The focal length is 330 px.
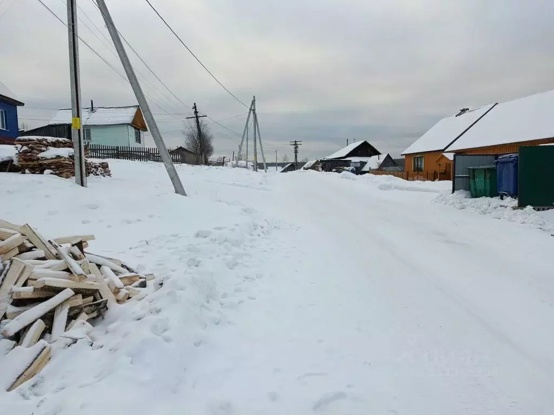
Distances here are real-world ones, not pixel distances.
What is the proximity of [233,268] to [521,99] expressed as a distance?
93.6ft

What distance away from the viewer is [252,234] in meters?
7.33

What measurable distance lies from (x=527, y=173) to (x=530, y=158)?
44cm

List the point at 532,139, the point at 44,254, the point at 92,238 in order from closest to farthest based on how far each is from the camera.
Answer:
the point at 44,254, the point at 92,238, the point at 532,139

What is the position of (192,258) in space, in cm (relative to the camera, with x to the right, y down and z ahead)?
(-132, 79, 511)

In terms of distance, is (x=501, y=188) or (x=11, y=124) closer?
(x=501, y=188)

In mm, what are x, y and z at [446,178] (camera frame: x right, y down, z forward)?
(13289, -2318, 25688)

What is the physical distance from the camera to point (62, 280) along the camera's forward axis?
3283mm

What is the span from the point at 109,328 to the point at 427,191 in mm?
18228

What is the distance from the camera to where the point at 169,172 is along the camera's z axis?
10.2 meters

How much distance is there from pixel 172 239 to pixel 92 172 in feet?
24.4

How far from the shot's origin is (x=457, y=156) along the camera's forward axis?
12.7m

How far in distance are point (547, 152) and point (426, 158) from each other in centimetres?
2360

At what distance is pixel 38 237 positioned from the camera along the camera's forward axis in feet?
12.5

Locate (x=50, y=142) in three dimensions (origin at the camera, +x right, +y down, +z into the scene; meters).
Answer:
(-7.17, -2.06, 10.32)

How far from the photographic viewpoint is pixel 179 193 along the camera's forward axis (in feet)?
33.6

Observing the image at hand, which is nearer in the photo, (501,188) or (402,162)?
(501,188)

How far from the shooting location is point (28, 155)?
1005cm

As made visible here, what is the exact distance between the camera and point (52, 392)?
2496 mm

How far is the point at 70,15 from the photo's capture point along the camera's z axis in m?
9.36

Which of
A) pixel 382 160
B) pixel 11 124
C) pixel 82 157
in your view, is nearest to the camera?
pixel 82 157

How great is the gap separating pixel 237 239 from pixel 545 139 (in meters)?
20.0

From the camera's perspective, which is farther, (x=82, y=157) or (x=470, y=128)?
(x=470, y=128)
